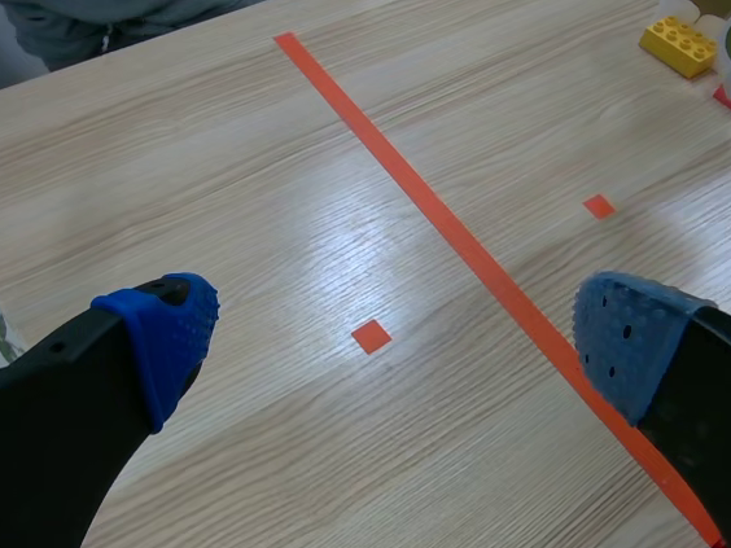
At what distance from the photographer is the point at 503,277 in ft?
1.207

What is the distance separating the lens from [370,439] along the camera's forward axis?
31.0 cm

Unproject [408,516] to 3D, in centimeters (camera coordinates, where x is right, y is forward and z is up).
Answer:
(2.5, 29.0, -13.8)

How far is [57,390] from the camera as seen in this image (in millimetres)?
72

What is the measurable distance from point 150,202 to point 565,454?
1.123 feet

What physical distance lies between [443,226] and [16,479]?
1.136 feet

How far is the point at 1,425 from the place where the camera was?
0.063 m

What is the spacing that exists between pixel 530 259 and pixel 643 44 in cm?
28.5

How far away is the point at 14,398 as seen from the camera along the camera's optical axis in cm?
6.5

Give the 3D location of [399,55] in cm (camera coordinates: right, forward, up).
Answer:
(3.2, 48.4, 20.9)

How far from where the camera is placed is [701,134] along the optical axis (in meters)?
0.444

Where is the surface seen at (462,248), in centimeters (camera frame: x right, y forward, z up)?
(7.1, 38.0, 1.9)

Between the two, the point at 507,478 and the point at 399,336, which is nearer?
the point at 507,478

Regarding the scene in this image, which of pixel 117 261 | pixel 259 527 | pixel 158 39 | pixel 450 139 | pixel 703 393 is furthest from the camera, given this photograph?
pixel 158 39

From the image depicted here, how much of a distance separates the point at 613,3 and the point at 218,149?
0.437 meters

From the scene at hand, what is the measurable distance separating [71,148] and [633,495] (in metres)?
0.481

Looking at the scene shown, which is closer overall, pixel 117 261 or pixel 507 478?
pixel 507 478

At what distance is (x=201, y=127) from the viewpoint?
43.3 centimetres

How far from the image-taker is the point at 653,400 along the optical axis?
3.64 inches

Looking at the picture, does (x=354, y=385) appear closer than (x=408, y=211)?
Yes

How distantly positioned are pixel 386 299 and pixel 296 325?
0.214 feet

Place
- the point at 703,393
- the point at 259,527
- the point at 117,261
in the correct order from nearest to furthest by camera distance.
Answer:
the point at 703,393 < the point at 259,527 < the point at 117,261

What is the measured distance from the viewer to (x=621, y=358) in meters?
0.098
